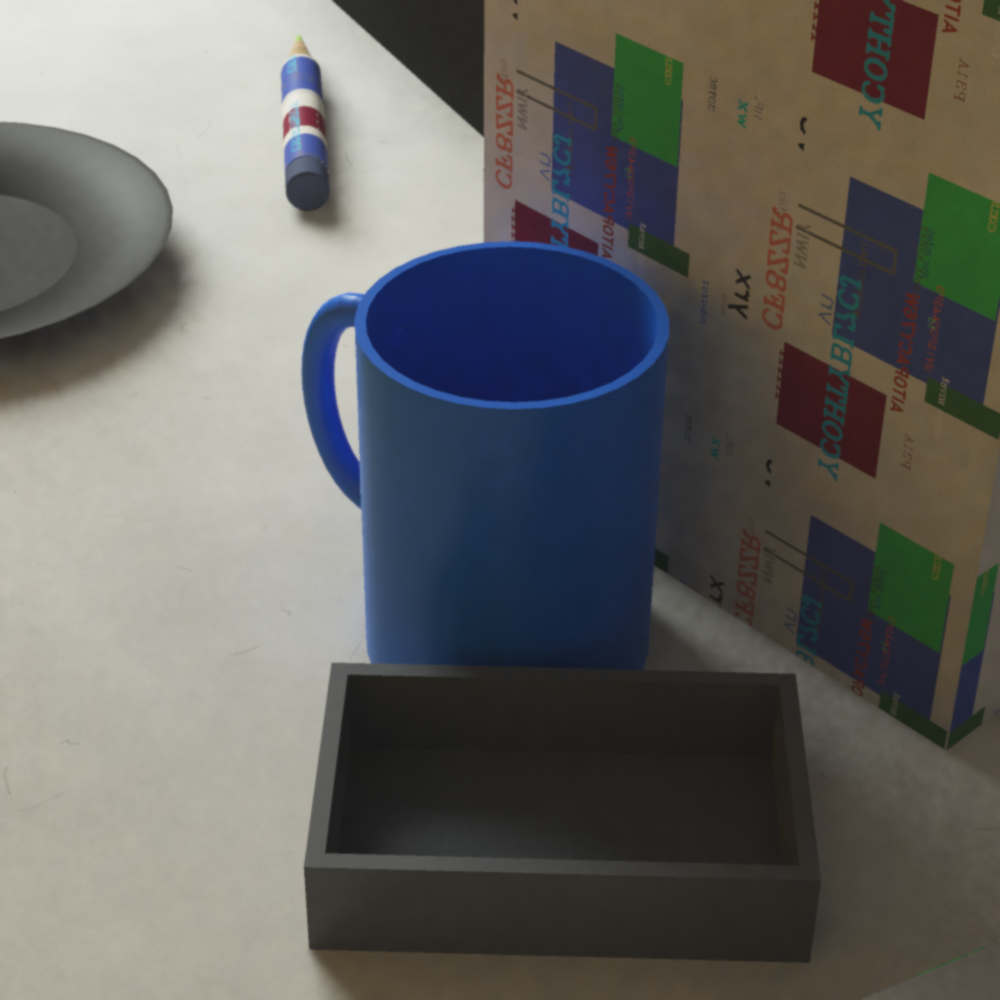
The tray @ (563, 801) is how far from the mug @ (494, 481)? In inches, please. Answer in JSON. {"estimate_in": 3.6}
What's the real length of the tray @ (563, 801), longest dimension? In inches, please. Answer in JSON. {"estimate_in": 5.0}
Depth estimate for the mug @ (494, 481), please. In inches, please. Answer in JSON. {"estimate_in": 22.3}
Range to the marker @ (304, 130)? In inches, please. Answer in JSON. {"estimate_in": 34.4}
